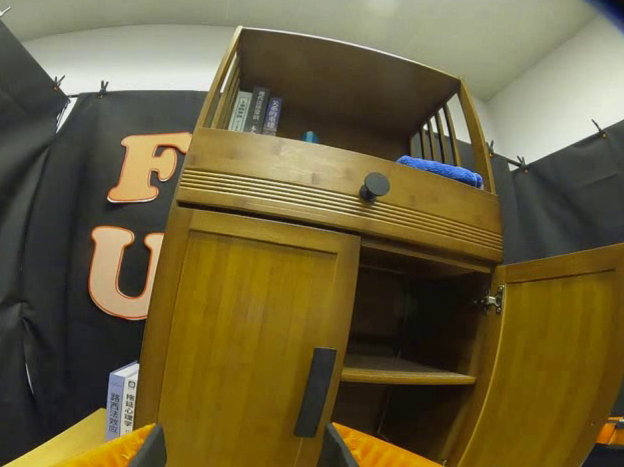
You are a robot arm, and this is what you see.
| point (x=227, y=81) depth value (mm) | 648 |
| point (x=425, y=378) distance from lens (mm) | 451 |
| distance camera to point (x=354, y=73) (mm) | 793 |
